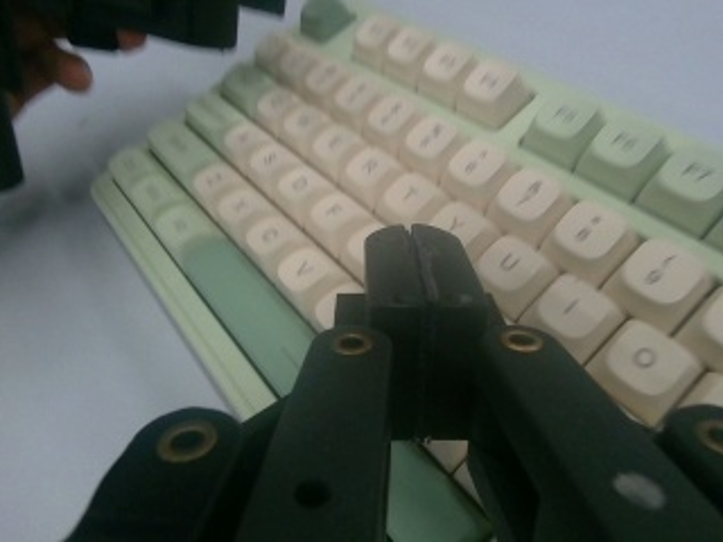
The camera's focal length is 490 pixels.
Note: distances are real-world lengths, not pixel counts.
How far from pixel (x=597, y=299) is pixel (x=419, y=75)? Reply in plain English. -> A straight line from pixel (x=419, y=75) to pixel (x=597, y=299) would be 10.0 centimetres long.
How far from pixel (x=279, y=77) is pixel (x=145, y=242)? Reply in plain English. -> A straight line from pixel (x=145, y=242) to pixel (x=279, y=77) would be 8.3 centimetres long.
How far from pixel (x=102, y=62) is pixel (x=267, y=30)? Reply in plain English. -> A straight line from pixel (x=267, y=30) to pixel (x=102, y=62) would be 10.8 centimetres long.
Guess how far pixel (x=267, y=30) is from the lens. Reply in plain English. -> The range from the camera to pixel (x=267, y=30) is 28.0 centimetres.
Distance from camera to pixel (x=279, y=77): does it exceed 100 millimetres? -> Yes.
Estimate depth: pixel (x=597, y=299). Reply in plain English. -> The distance from the camera to pixel (x=597, y=299) is 11.3 centimetres.
